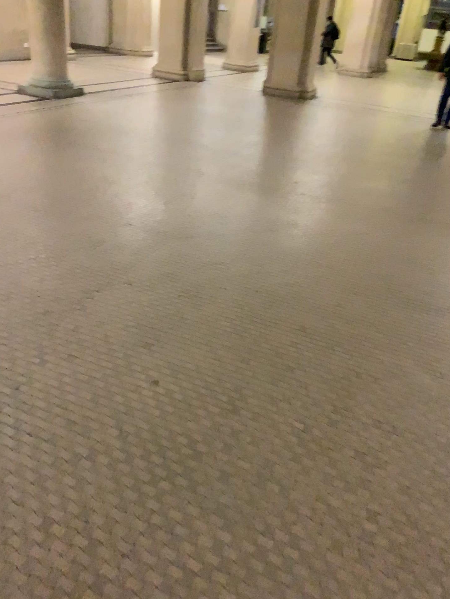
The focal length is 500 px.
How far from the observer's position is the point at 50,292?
2586 millimetres

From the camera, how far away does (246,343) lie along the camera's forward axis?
2.34m

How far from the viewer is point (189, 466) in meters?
1.68

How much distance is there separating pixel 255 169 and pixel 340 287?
2424mm

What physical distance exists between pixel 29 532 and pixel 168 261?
72.0 inches

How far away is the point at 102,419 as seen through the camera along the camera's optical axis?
6.01 feet

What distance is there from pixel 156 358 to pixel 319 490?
0.89 metres

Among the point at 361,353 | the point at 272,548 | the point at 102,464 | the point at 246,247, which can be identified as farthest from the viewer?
the point at 246,247

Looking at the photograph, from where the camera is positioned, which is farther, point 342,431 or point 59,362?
point 59,362

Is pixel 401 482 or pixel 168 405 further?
pixel 168 405

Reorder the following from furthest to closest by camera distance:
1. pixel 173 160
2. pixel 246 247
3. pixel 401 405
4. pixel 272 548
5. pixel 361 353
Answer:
pixel 173 160 → pixel 246 247 → pixel 361 353 → pixel 401 405 → pixel 272 548

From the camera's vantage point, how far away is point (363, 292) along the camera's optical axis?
2896 mm

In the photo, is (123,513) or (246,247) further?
(246,247)

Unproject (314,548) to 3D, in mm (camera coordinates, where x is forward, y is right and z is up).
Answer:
(1462, 260, -723)

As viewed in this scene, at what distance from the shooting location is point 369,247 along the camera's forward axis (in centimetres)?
351

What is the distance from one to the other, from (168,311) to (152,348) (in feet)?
1.08

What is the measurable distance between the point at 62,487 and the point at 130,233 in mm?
2040

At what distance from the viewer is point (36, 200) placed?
372cm

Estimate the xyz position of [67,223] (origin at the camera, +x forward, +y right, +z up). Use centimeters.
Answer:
(337, -107, 51)

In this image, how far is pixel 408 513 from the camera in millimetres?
1609

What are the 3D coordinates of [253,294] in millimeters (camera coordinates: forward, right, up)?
(2752, 156, 28)

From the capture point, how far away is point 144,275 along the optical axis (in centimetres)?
282

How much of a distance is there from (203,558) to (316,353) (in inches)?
44.9
